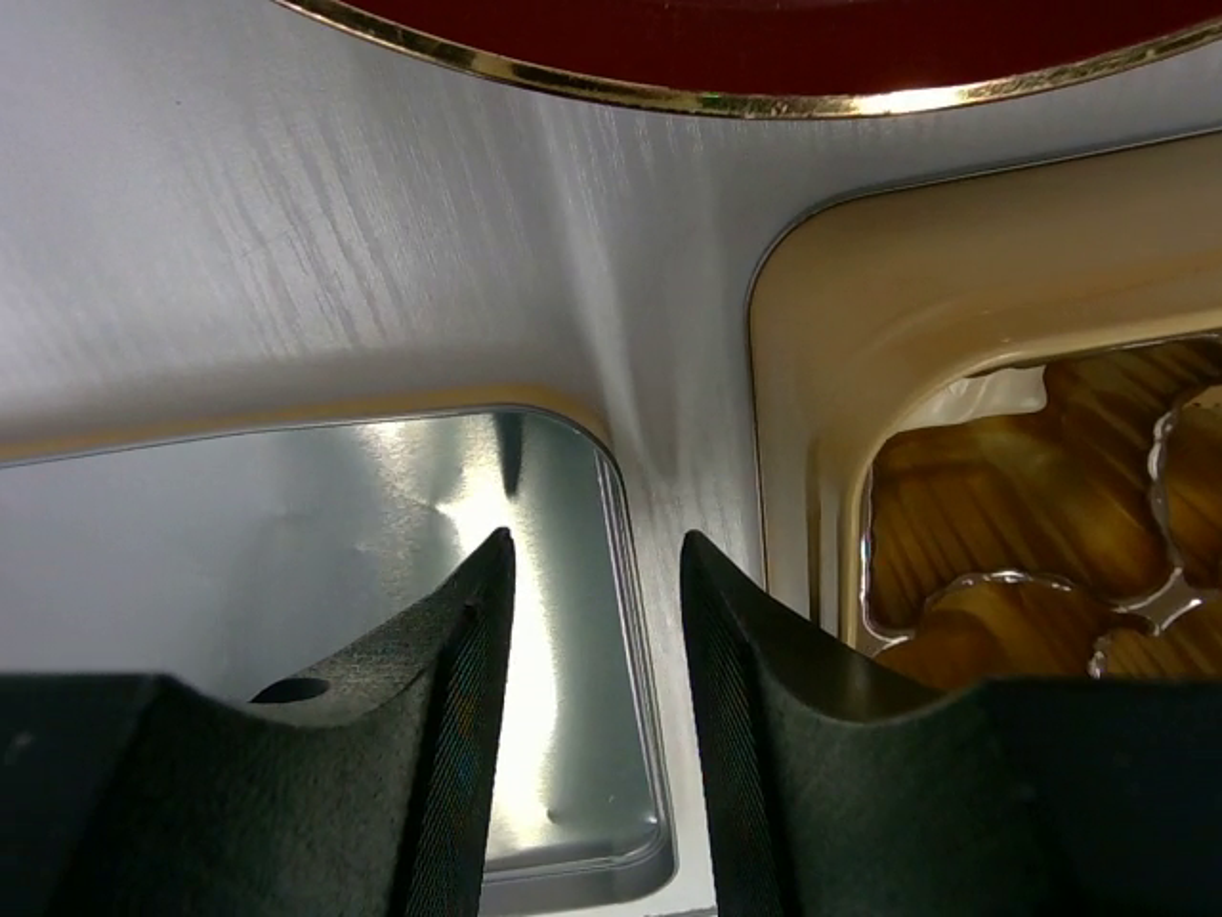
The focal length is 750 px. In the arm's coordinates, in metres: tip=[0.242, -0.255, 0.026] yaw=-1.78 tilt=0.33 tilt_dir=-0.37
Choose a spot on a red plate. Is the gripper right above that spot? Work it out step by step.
Red plate: pixel (749, 58)
Going straight down, the gripper lands at: (593, 519)
Error right in the image ≈ 0.020 m
Error up in the image ≈ 0.087 m
Image right, in the arm's axes = (cos(yaw), sin(yaw)) = (cos(-1.78), sin(-1.78)) = (-0.208, -0.978)
Image up, in the arm's axes = (-sin(yaw), cos(yaw)) = (0.978, -0.208)
Move = error right * image right + error up * image up = 0.020 * (-0.208, -0.978) + 0.087 * (0.978, -0.208) = (0.081, -0.038) m
Target = tip + move = (0.242, -0.255) + (0.081, -0.038) = (0.323, -0.293) m
Distance to move = sqrt(0.081^2 + (-0.038)^2) = 0.089 m
Lined up (within 0.02 m)? 0.089 >= 0.02, so no
